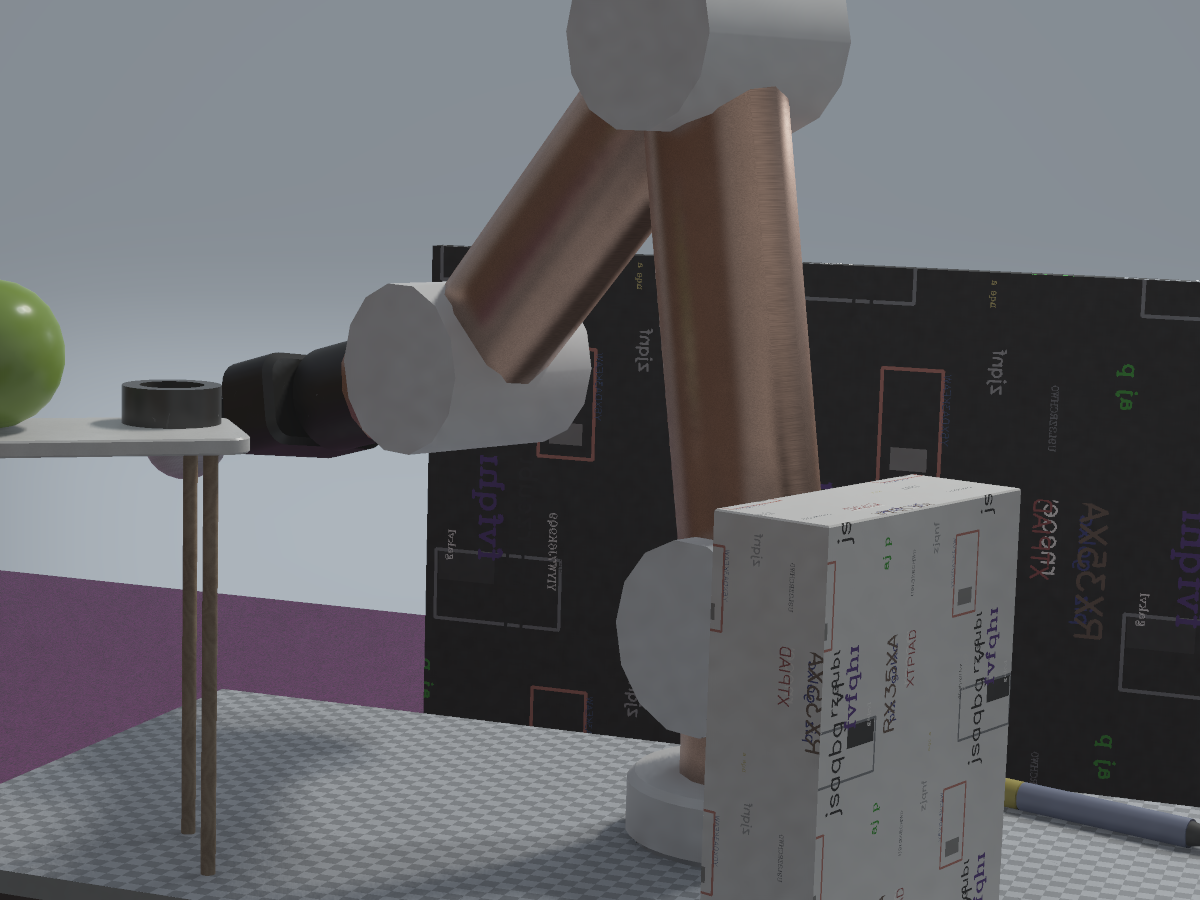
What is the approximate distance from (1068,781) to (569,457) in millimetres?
443

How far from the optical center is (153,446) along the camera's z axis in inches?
43.33

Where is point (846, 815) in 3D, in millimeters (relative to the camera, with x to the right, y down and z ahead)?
(105, 155, 994)

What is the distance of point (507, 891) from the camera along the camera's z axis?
1.13 m

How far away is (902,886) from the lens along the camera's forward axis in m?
1.04

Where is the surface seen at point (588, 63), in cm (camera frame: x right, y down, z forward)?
(-0.6, -19.8, 119.8)

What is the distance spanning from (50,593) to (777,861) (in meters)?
5.67

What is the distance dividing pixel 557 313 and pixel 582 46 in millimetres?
173

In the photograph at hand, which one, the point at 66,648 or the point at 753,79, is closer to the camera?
the point at 753,79

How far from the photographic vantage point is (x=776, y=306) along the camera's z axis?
1.18 m

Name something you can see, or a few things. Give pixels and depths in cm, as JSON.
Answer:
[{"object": "marker", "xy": [1102, 813], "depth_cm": 125.8}]

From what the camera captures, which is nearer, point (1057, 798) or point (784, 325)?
point (784, 325)

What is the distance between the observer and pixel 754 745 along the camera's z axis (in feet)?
3.26

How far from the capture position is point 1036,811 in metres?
1.28

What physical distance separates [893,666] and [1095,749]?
717mm

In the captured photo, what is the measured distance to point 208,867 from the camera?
1142 millimetres

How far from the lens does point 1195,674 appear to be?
164.9 cm

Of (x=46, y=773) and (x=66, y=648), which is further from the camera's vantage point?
(x=66, y=648)
